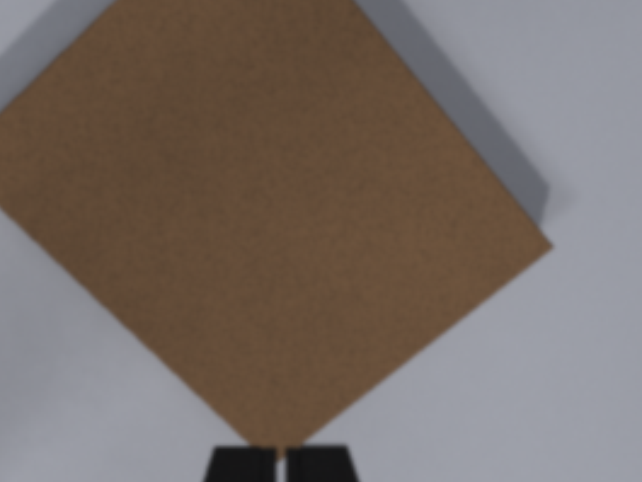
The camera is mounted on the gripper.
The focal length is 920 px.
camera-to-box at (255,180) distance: 34.0 cm
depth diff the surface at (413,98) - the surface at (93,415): -5.4 cm
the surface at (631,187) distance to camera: 37.5 cm
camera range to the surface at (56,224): 34.0 cm
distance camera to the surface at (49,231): 34.1 cm
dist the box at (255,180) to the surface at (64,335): 10.9 cm
